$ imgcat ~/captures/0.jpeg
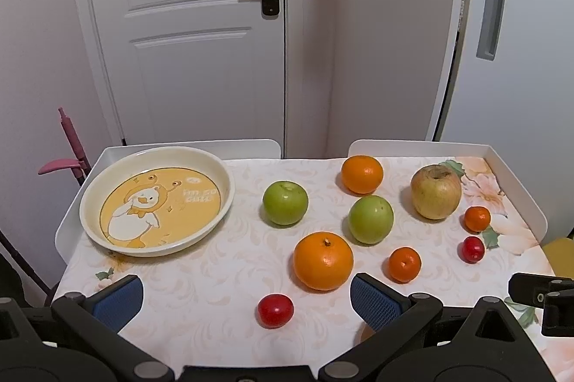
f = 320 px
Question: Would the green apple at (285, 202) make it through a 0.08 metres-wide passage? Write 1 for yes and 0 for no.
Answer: 1

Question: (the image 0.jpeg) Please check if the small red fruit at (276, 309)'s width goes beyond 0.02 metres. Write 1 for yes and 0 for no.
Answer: 1

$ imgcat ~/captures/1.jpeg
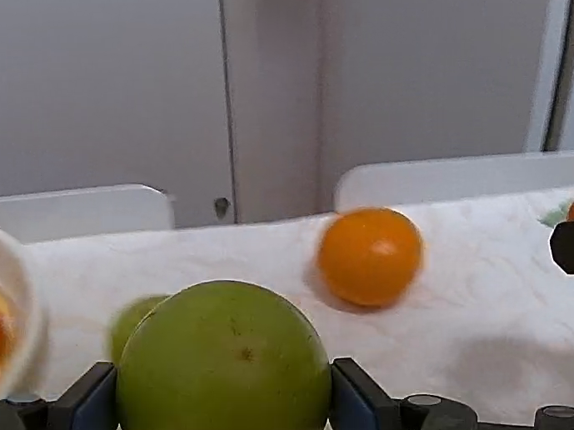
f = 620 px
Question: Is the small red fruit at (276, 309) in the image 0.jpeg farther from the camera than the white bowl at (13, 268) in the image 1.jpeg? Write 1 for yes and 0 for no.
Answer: 0

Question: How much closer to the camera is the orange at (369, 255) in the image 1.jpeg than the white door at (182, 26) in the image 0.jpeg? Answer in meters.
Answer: 0.789

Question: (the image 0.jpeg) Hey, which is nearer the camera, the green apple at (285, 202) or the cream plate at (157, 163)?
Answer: green apple

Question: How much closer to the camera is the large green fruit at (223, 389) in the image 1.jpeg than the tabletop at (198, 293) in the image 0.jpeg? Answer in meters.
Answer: 0.197

